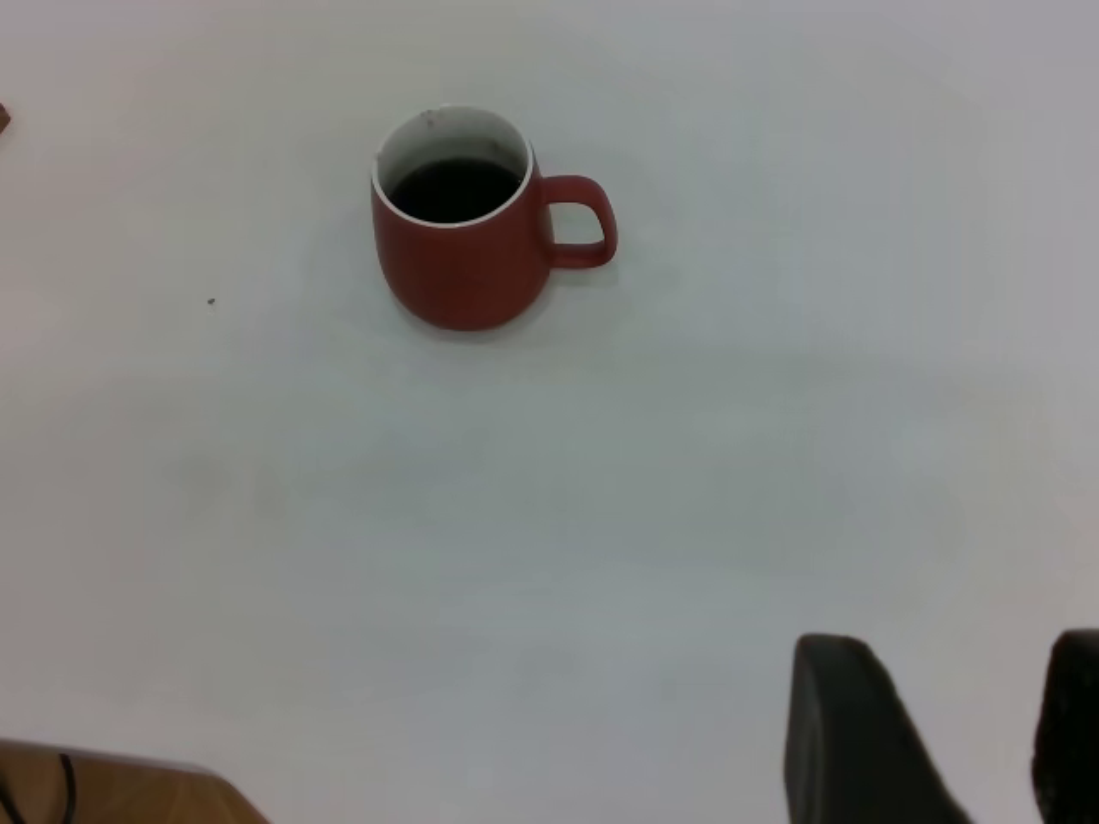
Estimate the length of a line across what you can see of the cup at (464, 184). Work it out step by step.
True size ≈ 11.2 cm
Edges: (422, 114), (533, 299)
Apparent size = √((533 − 422)² + (299 − 114)²) = 216 px
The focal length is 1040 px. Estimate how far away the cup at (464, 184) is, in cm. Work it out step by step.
Distance from the camera = focal length × true size / apparent size = 1040 × 11.2 / 216 = 53.9 cm
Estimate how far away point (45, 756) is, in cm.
47.0
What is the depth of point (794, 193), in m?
0.633
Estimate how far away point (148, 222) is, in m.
0.626
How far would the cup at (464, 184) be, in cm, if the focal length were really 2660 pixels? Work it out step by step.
Distance from the camera = focal length × true size / apparent size = 2660 × 11.2 / 216 = 137.9 cm
